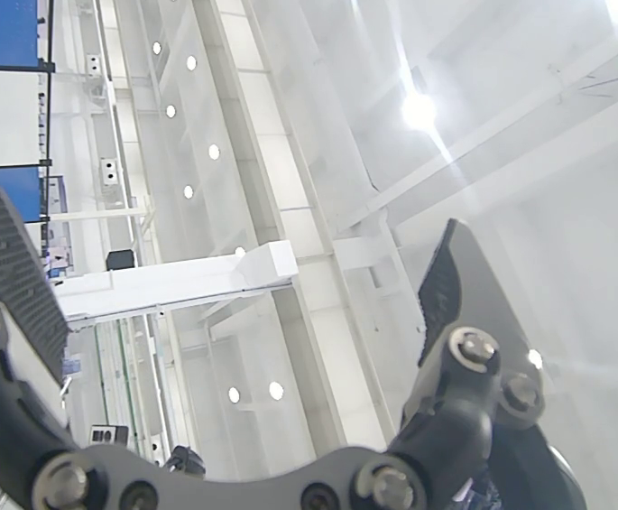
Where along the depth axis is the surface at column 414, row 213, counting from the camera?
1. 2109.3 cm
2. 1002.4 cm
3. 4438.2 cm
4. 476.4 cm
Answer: 4. 476.4 cm
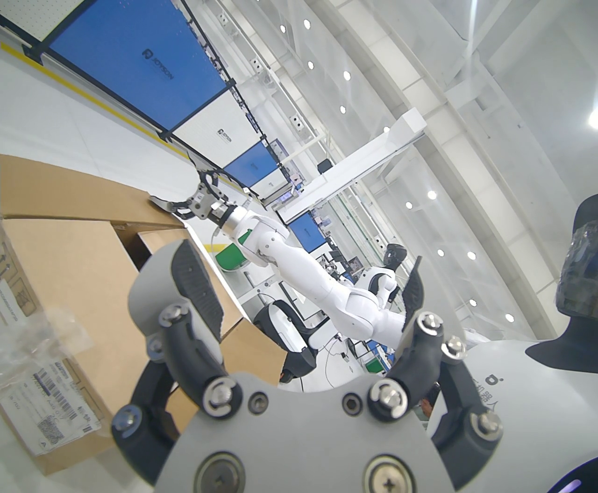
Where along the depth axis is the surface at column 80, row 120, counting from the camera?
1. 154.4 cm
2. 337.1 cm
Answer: 1. 154.4 cm
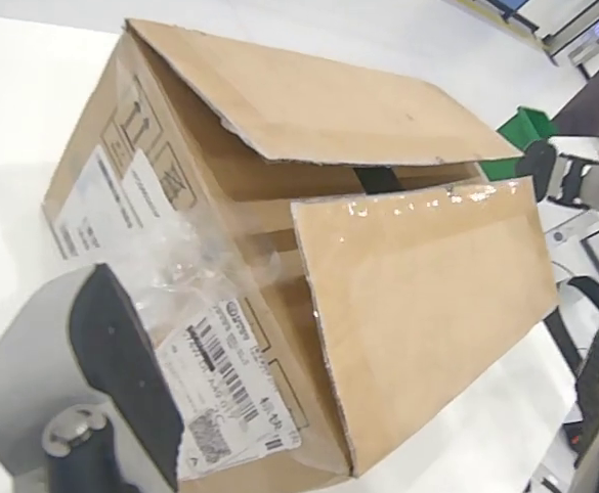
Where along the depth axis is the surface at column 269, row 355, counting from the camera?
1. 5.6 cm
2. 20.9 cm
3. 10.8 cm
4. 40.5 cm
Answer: 2. 20.9 cm
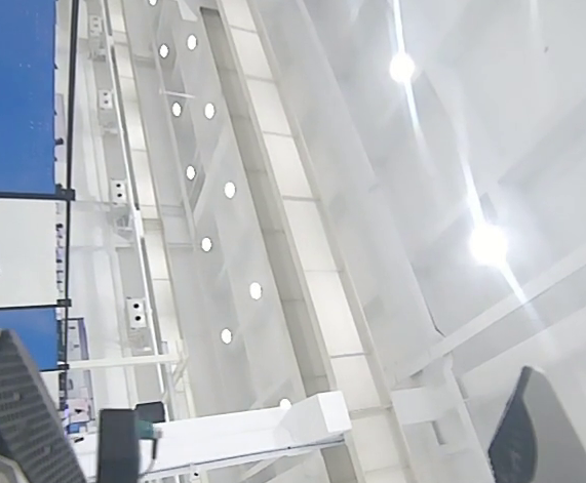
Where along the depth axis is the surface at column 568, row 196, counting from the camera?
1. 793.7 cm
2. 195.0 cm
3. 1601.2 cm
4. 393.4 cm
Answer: 4. 393.4 cm
